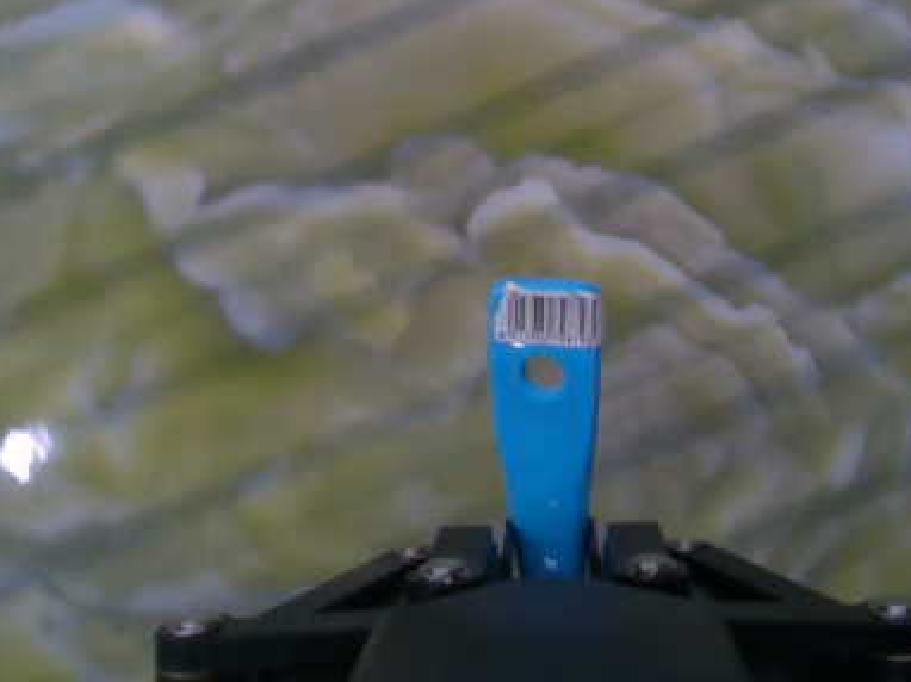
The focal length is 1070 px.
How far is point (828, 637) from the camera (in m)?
0.120
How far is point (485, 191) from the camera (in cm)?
34.9
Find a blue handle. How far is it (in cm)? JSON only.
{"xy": [544, 311], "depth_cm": 15.8}
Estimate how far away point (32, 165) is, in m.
0.350
